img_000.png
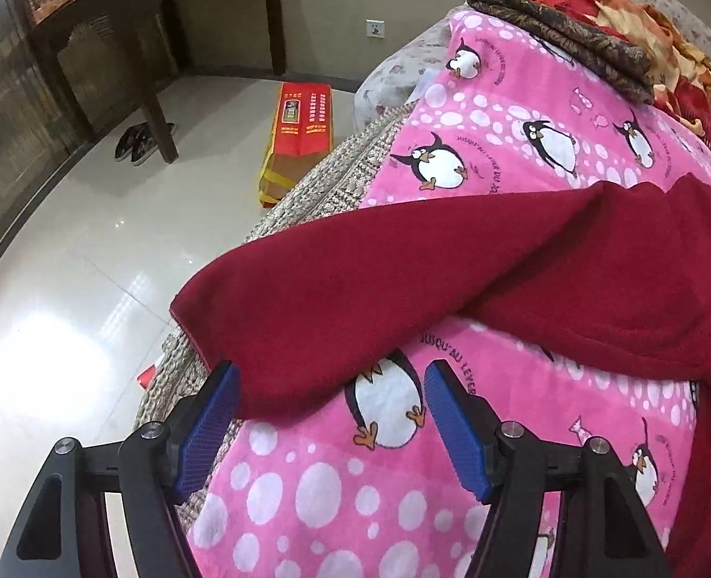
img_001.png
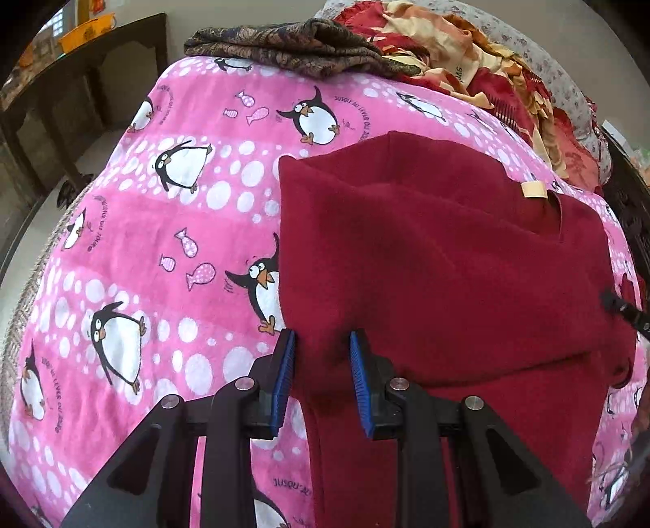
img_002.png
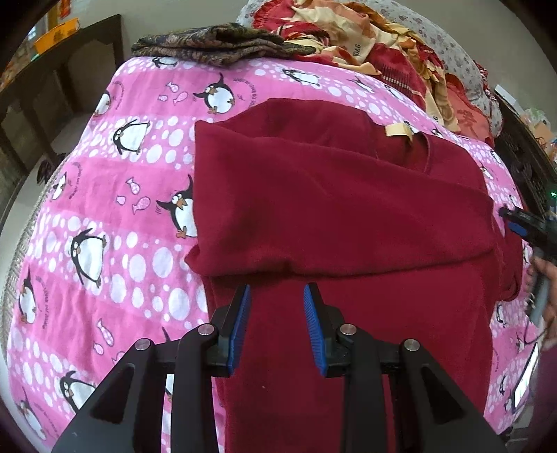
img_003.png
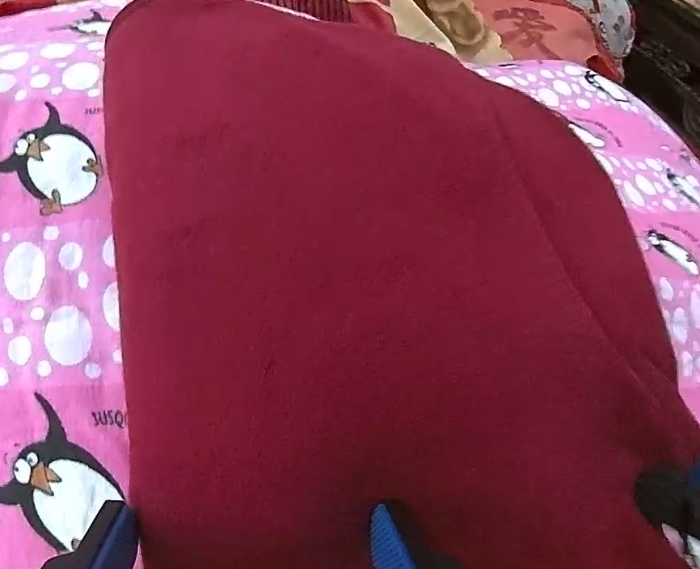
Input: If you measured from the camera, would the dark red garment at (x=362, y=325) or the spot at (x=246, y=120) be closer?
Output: The dark red garment at (x=362, y=325).
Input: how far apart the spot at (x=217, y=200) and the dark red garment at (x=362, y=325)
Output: 0.058 m.
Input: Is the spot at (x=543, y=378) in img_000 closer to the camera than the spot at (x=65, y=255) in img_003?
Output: Yes.
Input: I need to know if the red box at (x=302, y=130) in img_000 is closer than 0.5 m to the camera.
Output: No.
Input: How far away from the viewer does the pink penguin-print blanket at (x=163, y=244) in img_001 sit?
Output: 0.141 m.
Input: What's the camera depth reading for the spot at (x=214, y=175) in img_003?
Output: 0.152 m.
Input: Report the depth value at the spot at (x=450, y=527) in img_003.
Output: 0.124 m.
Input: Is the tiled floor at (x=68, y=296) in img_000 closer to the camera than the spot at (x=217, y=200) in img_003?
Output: No.
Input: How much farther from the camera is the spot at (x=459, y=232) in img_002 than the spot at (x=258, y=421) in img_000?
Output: 0.049 m.
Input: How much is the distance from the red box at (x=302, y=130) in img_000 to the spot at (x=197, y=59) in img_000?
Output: 1.435 m.
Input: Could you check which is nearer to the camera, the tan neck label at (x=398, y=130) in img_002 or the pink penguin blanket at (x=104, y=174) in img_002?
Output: The pink penguin blanket.
